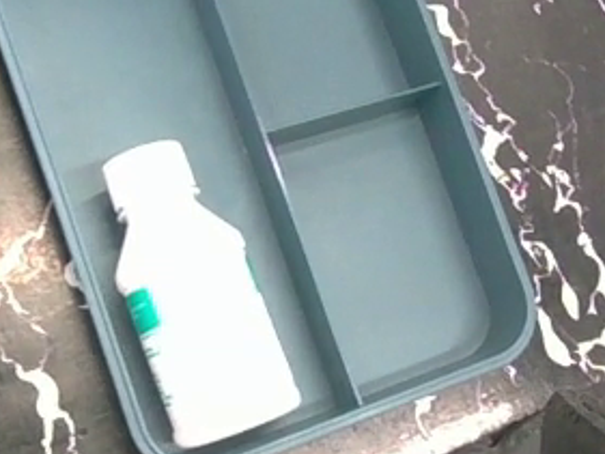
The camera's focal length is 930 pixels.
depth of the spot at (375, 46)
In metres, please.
Roughly 0.384 m
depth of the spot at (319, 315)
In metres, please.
Roughly 0.338 m
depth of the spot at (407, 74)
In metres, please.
Roughly 0.383 m
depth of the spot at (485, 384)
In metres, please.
Roughly 0.367 m
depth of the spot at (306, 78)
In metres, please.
Roughly 0.373 m
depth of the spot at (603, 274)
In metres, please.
Roughly 0.392 m
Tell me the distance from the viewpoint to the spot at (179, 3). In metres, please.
Roughly 0.365 m
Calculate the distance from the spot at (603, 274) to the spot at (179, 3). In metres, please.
Roughly 0.205 m
